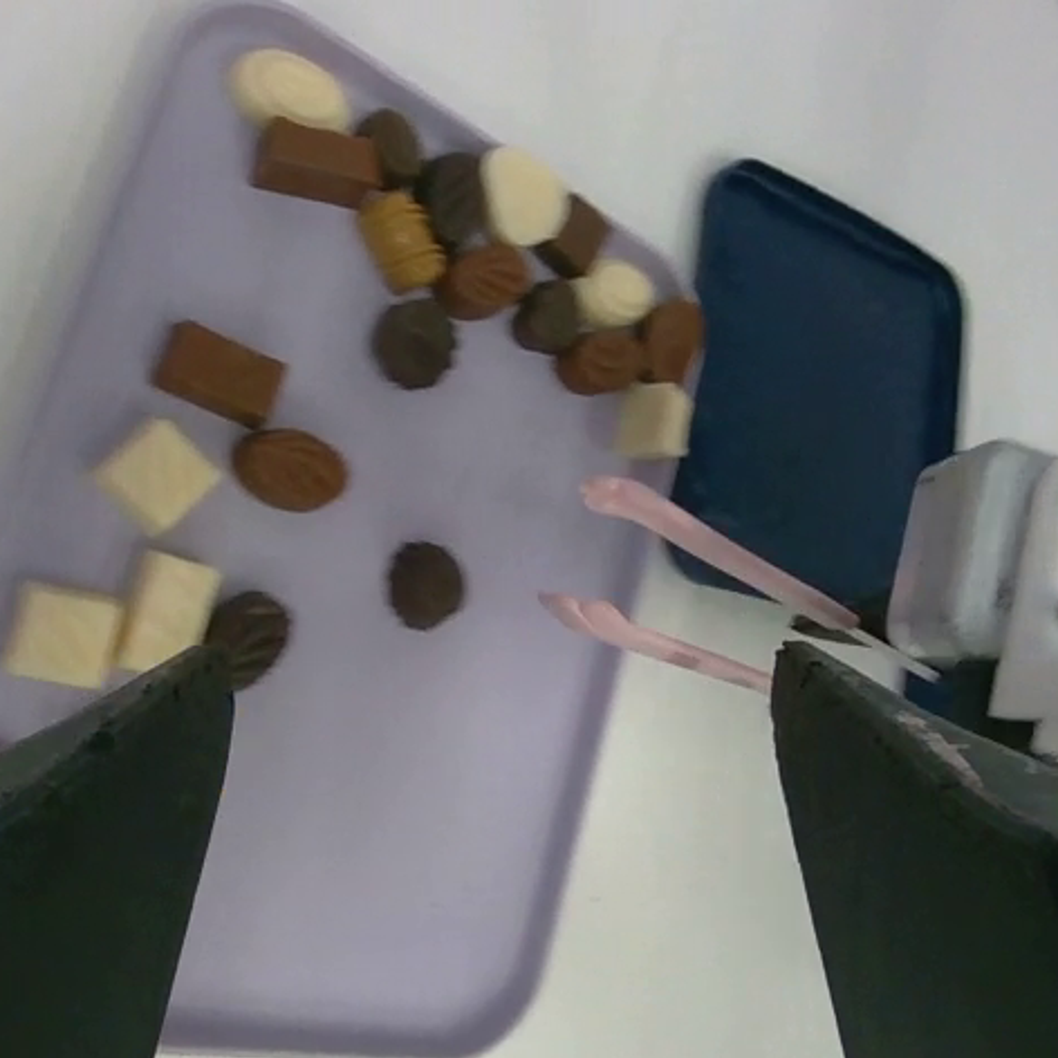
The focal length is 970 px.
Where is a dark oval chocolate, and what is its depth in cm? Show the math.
Position in the image: (427, 572)
Endpoints: (427, 543), (427, 628)
Apparent span = 628 - 543 = 85 px
True span ≈ 2.8 cm
Distance = focal length × true span / apparent span = 970 × 2.8 / 85 = 32.0 cm
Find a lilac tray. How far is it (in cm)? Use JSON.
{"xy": [413, 752], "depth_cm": 32.8}
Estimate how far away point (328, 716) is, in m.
0.31
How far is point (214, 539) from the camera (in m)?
0.29
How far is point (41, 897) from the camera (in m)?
0.09
